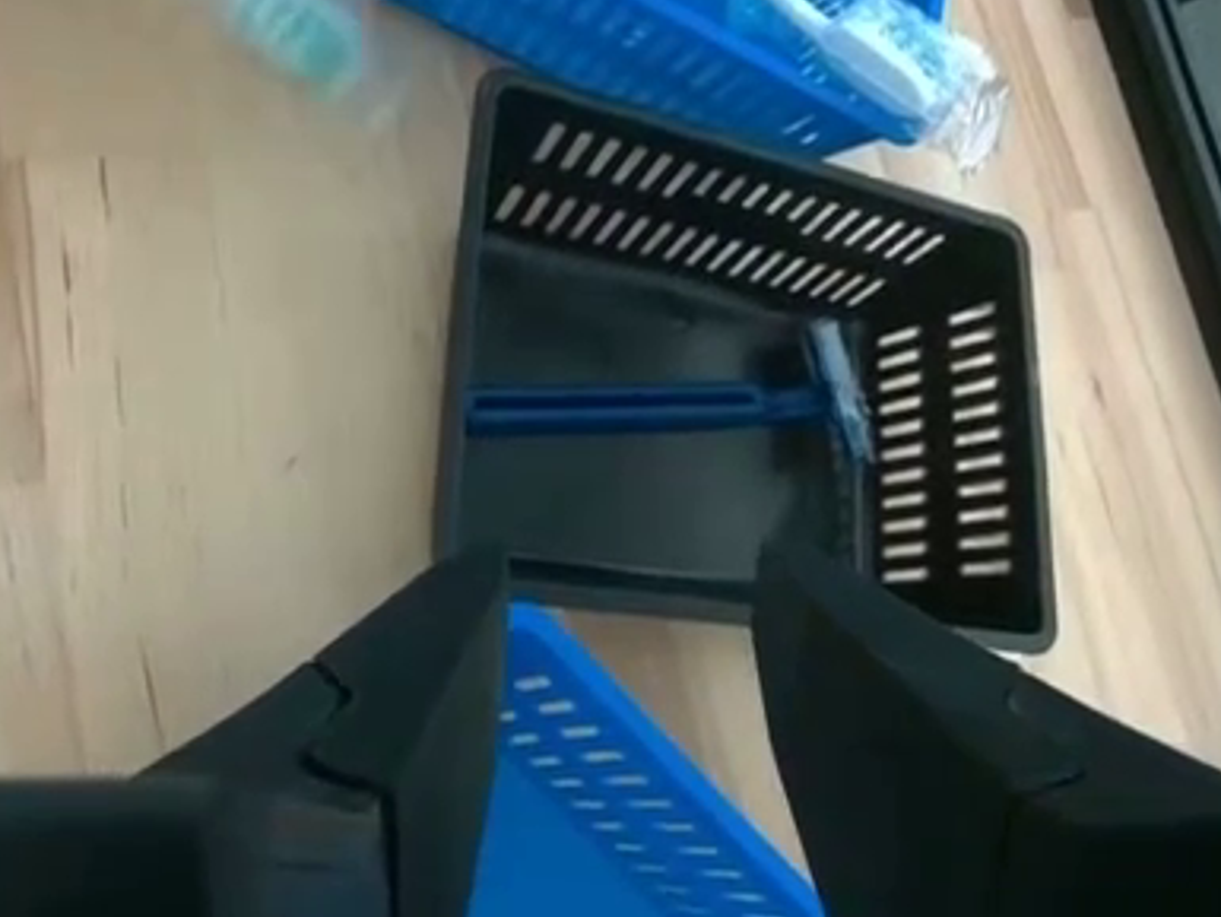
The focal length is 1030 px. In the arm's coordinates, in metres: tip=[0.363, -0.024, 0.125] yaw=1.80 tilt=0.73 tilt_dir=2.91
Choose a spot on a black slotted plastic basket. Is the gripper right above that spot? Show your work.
Black slotted plastic basket: at (645, 506)
Going straight down, the gripper lands at: (374, 637)
Offset right in the picture ~ 0.069 m
Offset up in the picture ~ 0.035 m
Picture right, in the arm's axes = (cos(yaw), sin(yaw)) = (cos(1.80), sin(1.80)) = (-0.227, 0.974)
Picture up, in the arm's axes = (-sin(yaw), cos(yaw)) = (-0.974, -0.227)
Move = offset right * picture right + offset up * picture up = 0.069 * (-0.227, 0.974) + 0.035 * (-0.974, -0.227) = (-0.050, 0.059) m
Goal = tip + move = (0.363, -0.024) + (-0.050, 0.059) = (0.313, 0.035) m
Length of the move = sqrt((-0.050)**2 + 0.059**2) = 0.077 m
Lined up (within 0.02 m)? 0.077 >= 0.02, so no
